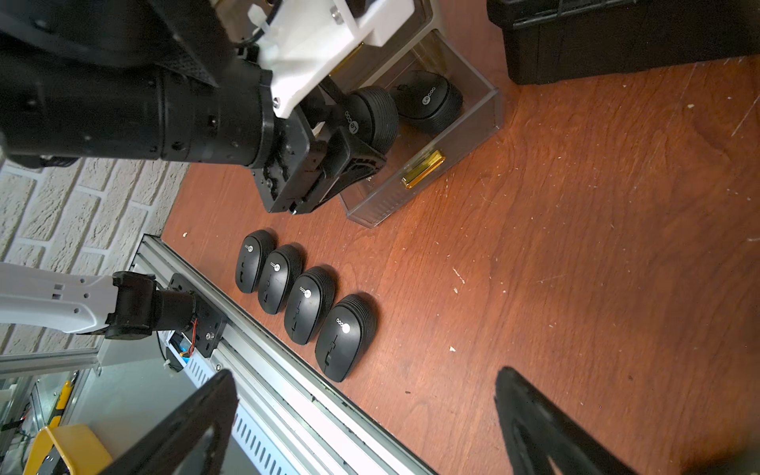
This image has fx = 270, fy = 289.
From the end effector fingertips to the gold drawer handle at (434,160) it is 9 inches.
